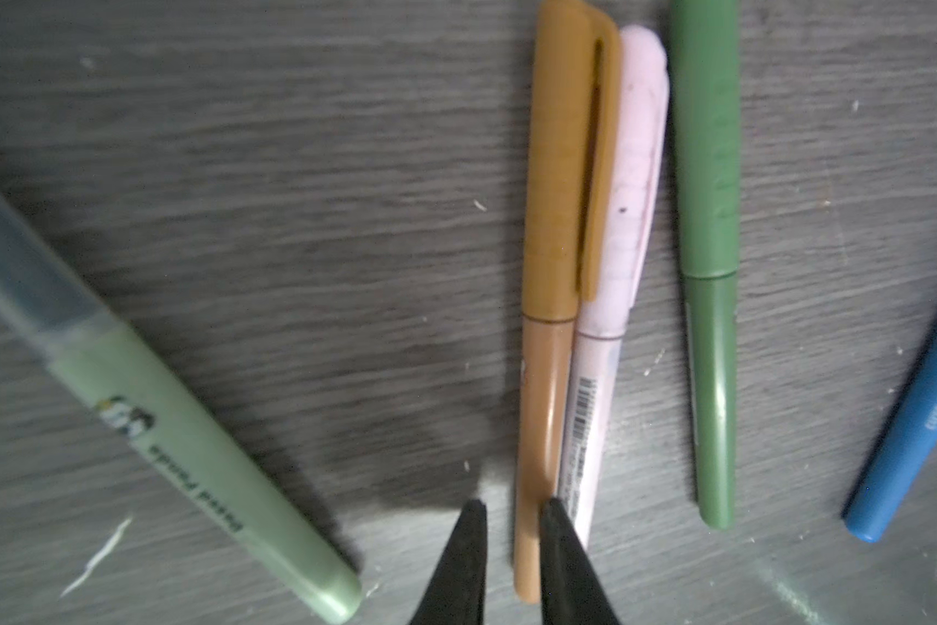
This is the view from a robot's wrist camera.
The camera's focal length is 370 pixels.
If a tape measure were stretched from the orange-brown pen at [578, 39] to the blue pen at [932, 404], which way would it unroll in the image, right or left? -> right
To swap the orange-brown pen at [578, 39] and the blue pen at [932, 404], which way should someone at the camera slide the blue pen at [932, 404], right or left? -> left
